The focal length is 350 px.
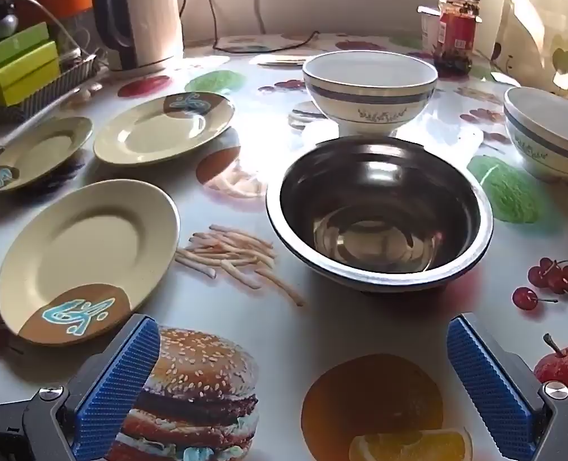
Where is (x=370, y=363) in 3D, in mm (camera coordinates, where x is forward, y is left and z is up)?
(154, -41, -64)

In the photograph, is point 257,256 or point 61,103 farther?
point 61,103

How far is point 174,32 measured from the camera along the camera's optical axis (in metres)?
0.504

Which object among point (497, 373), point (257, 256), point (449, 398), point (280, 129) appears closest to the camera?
point (497, 373)

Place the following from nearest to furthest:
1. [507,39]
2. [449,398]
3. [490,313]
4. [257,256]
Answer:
[449,398] → [490,313] → [257,256] → [507,39]

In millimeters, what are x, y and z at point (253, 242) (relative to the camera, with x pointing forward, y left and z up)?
(218, 19, -8)

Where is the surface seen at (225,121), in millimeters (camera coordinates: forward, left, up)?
(305, 54, 100)

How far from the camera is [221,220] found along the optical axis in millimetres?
235

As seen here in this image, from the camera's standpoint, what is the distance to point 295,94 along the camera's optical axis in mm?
388

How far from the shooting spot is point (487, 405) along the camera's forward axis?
0.243 feet

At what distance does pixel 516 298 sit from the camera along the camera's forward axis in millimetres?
169

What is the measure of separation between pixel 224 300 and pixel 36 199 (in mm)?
233

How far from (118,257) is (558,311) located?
282mm

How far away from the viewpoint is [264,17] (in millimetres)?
661

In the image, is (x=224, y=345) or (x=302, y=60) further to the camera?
(x=302, y=60)

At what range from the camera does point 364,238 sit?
0.696 feet

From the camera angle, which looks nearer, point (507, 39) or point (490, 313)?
point (490, 313)

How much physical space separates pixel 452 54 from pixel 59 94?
26.64 inches

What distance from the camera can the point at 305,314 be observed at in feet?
0.585

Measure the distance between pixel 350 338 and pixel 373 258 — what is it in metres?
0.056

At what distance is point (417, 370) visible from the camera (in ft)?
0.486

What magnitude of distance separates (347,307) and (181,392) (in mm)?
96

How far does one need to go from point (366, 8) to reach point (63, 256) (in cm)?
71.4
